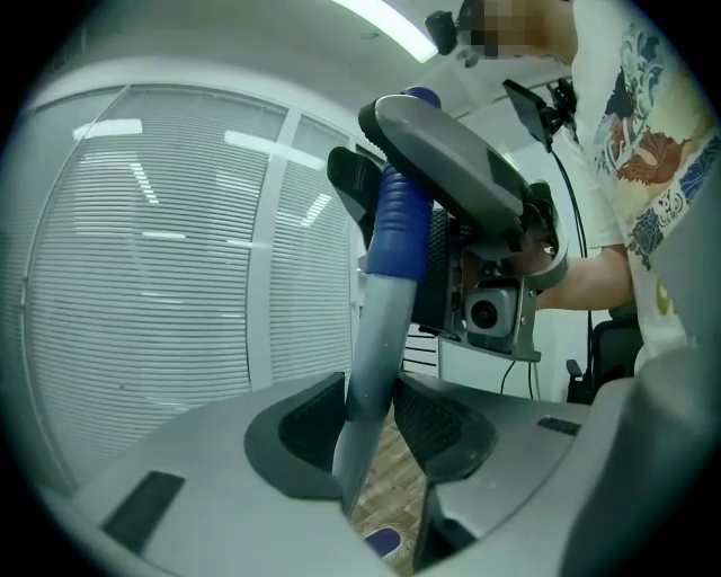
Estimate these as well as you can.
Which is the more distant of pixel [319, 197] and pixel [423, 339]? -> pixel [423, 339]
Find the distance between pixel [264, 183] and the camera. -> about 675 mm
What is the range offset of pixel [294, 157] behind pixel [212, 327]? -> about 284 mm
Please estimate how far pixel [328, 303] lies from pixel [236, 298]. -> about 414 mm
